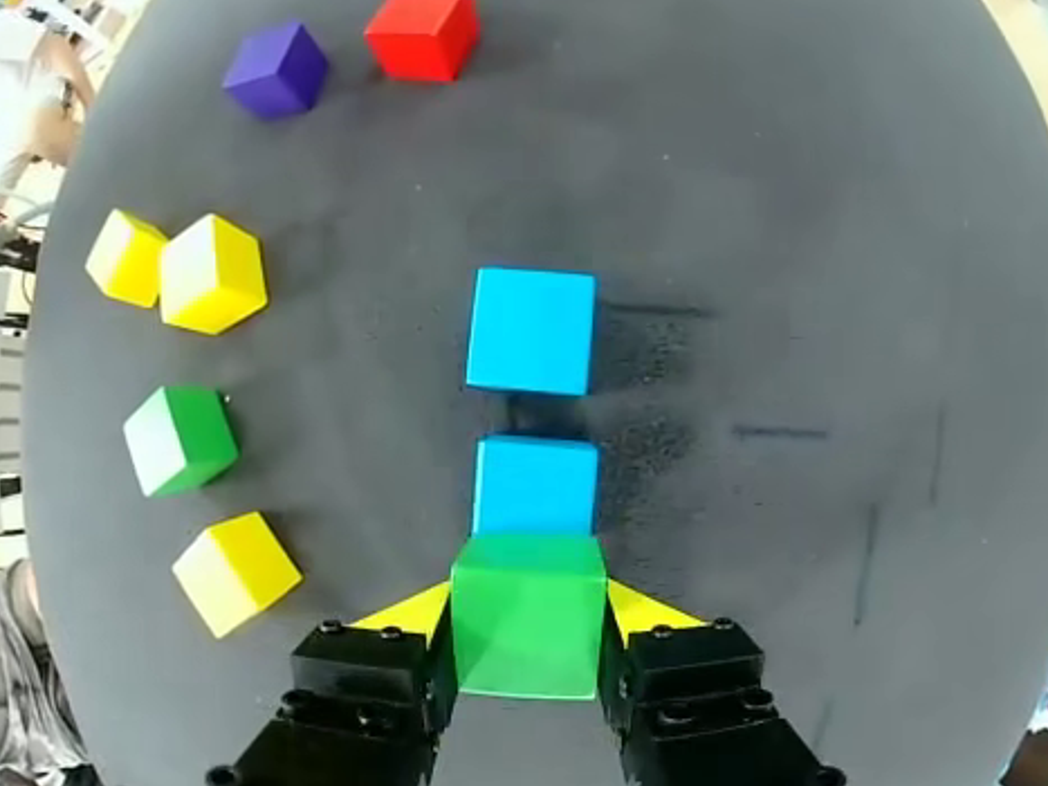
Input: Planning a pinch grasp on the plain sky-blue cube seen at (x=532, y=324): how wide is it? A rough figure will do.
Output: Around 3 cm
Input: Can you tell me whether the plain sky-blue cube seen at (x=532, y=324) or the green cube seen at (x=526, y=593) is closer to the camera?
Output: The green cube
Input: how far the yellow cube seen at (x=238, y=567) from the red cube seen at (x=423, y=32)
A rough figure will do.
Output: Around 19 cm
